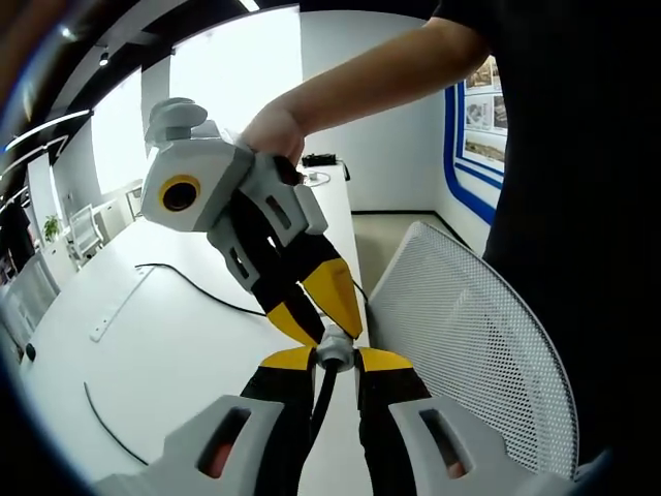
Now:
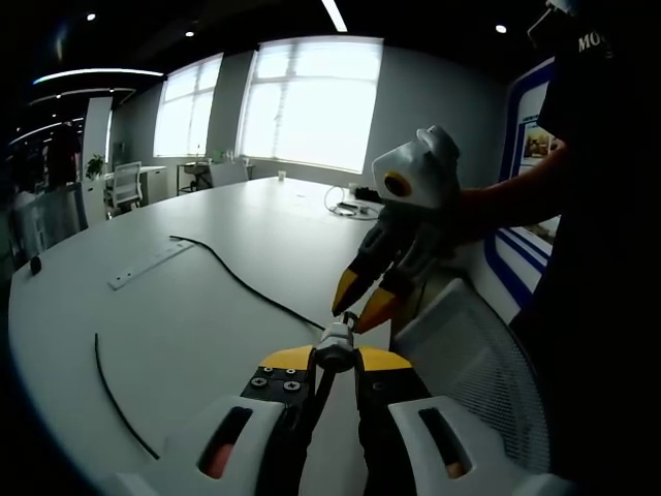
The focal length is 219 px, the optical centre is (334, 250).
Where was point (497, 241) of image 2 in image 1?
[456, 172]
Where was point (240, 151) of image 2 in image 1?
hidden
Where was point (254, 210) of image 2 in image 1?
hidden
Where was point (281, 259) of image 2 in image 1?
hidden
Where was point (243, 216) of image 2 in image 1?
hidden
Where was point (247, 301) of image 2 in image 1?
[215, 305]
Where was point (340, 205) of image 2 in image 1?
hidden
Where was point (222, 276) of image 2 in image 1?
[187, 289]
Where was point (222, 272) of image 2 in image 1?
[186, 284]
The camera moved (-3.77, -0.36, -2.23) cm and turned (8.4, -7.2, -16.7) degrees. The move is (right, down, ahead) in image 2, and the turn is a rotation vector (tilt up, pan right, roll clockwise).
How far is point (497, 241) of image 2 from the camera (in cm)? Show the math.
Match in image 1: (456, 172)
Lens distortion: too large to triangulate
Depth by eye ~ 177.9 cm
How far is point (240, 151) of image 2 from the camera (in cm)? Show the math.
Match in image 1: hidden, so can't triangulate
Depth by eye ~ 265.2 cm
